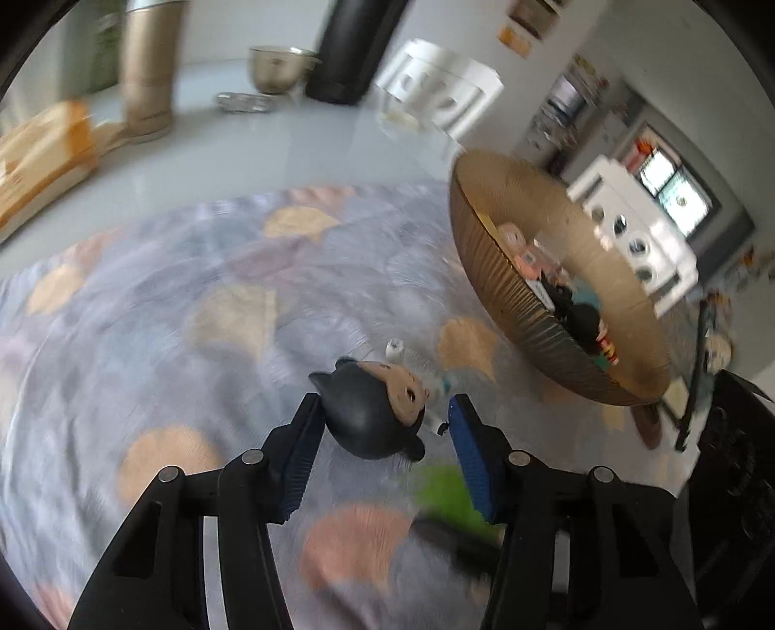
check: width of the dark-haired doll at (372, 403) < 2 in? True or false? true
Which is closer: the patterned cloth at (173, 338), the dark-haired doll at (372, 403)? dark-haired doll
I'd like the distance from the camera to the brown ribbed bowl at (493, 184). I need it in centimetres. 26.5
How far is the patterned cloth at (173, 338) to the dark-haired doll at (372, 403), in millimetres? 110
